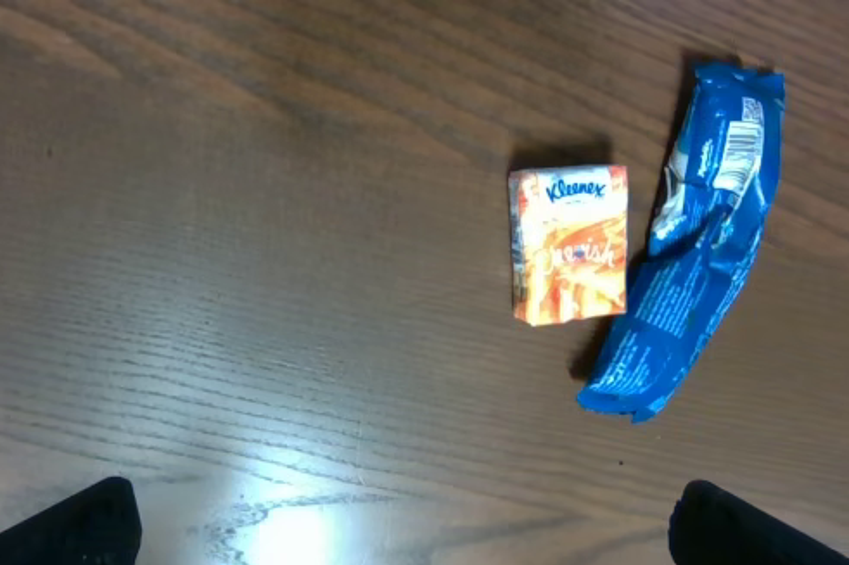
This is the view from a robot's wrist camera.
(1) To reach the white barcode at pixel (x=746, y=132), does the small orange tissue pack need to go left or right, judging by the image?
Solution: right
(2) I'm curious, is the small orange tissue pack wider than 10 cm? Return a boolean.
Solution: false
